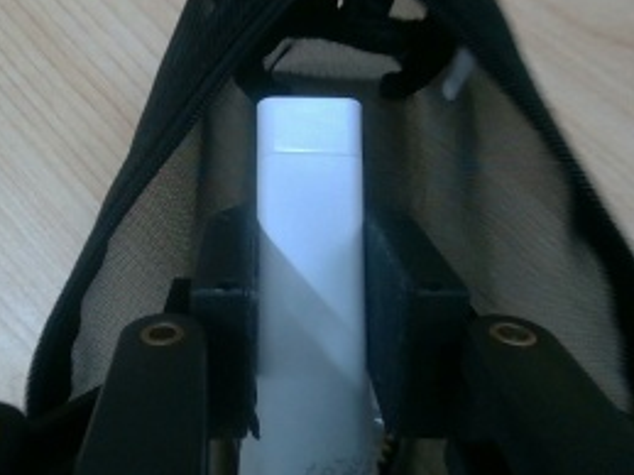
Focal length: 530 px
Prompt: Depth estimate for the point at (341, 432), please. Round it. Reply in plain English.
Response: Maybe 9 centimetres.

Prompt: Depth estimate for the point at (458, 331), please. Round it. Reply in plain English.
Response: Maybe 8 centimetres.

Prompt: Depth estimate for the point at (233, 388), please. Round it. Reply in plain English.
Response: Maybe 8 centimetres.

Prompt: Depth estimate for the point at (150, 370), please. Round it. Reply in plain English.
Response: Maybe 6 centimetres.

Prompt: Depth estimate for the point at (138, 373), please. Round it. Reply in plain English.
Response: Maybe 6 centimetres.

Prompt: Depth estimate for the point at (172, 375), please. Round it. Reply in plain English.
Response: Maybe 6 centimetres.

